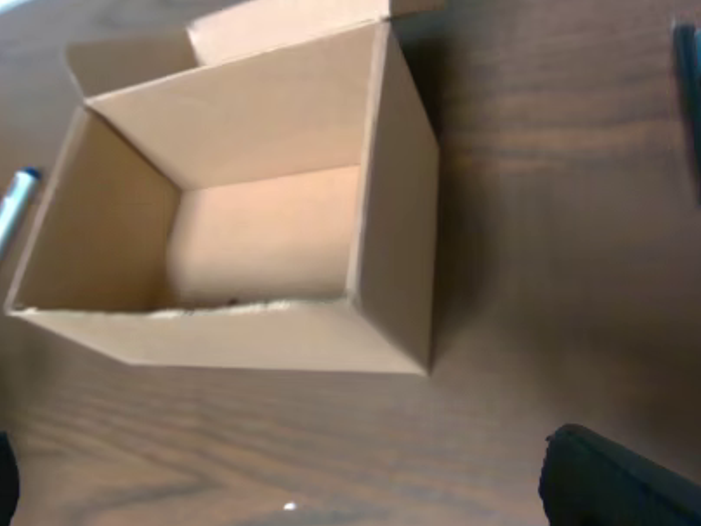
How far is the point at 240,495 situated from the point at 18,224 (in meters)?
0.33

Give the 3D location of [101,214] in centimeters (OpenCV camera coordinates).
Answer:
(-14.8, -2.9, 31.9)

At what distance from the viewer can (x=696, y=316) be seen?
0.25 m

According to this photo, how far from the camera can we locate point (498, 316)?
279 millimetres

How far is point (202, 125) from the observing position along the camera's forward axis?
0.33 meters

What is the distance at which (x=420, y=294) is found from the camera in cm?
27.2

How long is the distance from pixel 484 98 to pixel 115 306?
251 mm

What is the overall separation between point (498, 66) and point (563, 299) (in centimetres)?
15.0

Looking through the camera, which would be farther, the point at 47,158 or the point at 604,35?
the point at 47,158

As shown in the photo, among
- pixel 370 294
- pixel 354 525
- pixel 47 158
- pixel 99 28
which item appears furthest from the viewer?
pixel 99 28

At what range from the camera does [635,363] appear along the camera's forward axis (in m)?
0.25

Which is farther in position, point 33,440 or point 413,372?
point 33,440

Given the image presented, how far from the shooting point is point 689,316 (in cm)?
25.1

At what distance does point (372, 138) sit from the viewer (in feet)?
0.73

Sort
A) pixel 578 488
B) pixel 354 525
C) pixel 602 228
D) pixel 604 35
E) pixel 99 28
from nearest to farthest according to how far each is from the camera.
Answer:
pixel 578 488 → pixel 354 525 → pixel 602 228 → pixel 604 35 → pixel 99 28

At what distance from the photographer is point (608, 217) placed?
0.28 m

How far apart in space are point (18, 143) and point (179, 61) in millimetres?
237

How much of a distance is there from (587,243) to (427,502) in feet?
0.46

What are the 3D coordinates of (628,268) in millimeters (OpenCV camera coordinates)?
(122, 2, 268)

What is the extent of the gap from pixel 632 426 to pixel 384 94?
16.7cm

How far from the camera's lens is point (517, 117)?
32.3cm

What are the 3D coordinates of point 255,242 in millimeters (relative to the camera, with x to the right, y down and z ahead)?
(-60, -13, 351)

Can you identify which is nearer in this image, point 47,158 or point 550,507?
point 550,507
